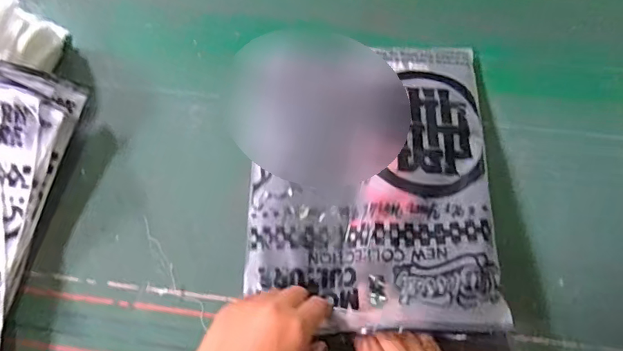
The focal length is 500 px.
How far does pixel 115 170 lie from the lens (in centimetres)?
52.5

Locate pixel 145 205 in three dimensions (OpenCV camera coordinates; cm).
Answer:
(-17.0, 3.0, 51.1)

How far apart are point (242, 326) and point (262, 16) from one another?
0.40 meters

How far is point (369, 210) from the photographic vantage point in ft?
1.58

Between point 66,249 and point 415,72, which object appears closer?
point 66,249

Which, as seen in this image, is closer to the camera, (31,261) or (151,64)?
(31,261)

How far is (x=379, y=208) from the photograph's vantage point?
482 millimetres

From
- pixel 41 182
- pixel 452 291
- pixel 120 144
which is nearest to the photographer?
pixel 452 291

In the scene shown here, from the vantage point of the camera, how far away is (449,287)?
1.430 ft

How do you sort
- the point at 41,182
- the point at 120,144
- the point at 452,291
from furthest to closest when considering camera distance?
1. the point at 120,144
2. the point at 41,182
3. the point at 452,291

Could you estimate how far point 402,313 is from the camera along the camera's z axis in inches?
17.17

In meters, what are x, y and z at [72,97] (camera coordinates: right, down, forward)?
(-0.247, -0.080, 0.510)

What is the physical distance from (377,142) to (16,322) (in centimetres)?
38.6

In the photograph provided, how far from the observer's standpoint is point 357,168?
50.6 centimetres

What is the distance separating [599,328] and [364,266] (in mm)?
227

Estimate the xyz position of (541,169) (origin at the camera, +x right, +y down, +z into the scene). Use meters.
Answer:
(0.238, -0.007, 0.527)

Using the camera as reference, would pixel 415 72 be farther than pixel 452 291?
Yes

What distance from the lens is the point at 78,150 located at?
1.742 ft

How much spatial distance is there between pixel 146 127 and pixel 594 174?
1.572 feet

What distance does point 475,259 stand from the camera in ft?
1.46

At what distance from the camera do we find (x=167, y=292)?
1.578ft

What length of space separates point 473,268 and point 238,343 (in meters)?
0.21

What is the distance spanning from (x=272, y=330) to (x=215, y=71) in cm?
32.9
